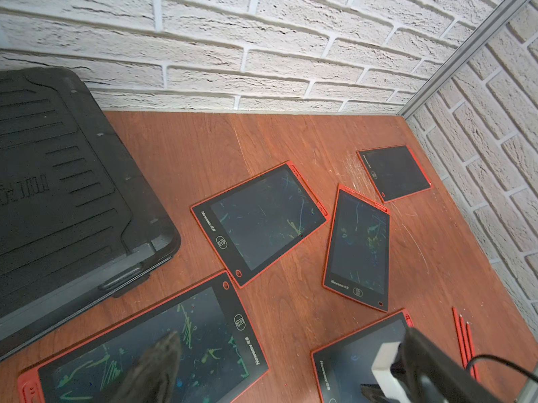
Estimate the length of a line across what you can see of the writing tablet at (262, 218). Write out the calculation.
Actual size ~ 14.2 cm
Opposite edges: (238, 184), (285, 252)
Size in pixels = sqrt((285 - 238)**2 + (252 - 184)**2) = 83 px
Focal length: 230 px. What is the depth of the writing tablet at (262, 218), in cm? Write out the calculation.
Distance = focal length * actual size / size in pixels = 230 * 14.2 / 83 = 39.3 cm
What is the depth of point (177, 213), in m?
0.351
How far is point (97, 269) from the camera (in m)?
0.225
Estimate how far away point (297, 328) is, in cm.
34.9
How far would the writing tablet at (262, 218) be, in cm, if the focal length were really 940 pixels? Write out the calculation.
Distance = focal length * actual size / size in pixels = 940 * 14.2 / 83 = 160.8 cm
